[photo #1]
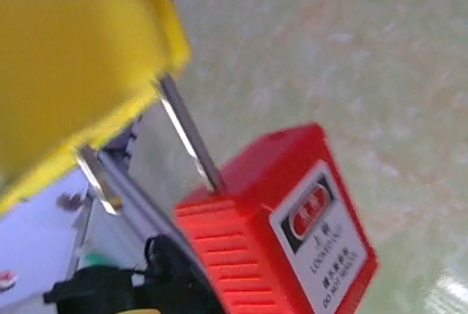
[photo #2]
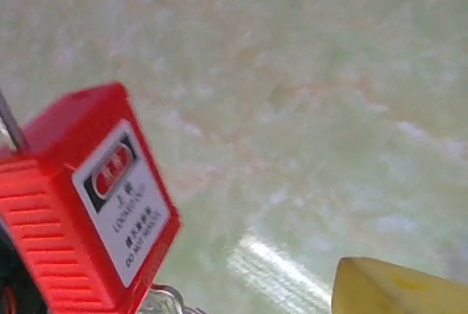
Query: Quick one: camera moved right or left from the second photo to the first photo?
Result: Left
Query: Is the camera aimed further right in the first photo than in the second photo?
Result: No
